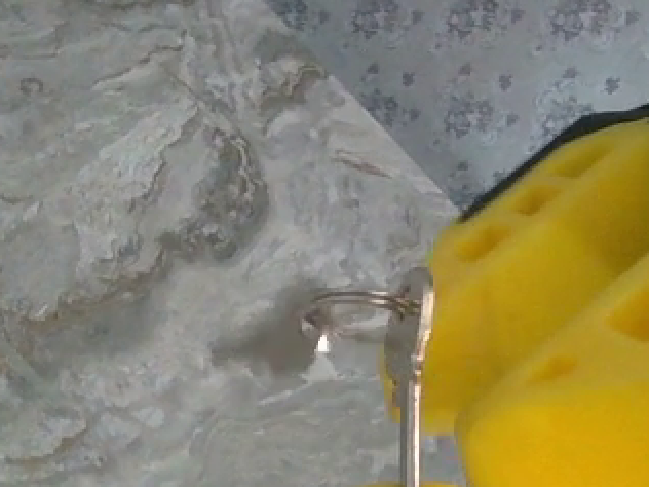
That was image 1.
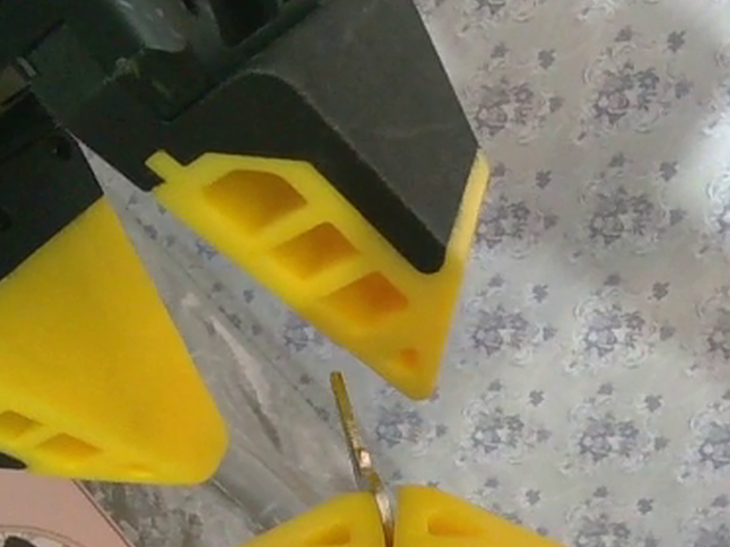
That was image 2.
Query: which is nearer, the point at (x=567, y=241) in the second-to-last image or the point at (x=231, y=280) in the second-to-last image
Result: The point at (x=567, y=241) in the second-to-last image
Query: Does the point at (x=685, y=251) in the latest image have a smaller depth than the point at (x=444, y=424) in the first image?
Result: No
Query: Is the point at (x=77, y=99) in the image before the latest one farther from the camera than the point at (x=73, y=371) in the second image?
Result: Yes
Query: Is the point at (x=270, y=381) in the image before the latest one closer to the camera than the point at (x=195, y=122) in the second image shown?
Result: No
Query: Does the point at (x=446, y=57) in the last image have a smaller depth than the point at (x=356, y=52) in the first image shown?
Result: Yes
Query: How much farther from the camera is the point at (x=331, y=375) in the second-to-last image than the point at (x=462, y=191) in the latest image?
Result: 38.5 cm
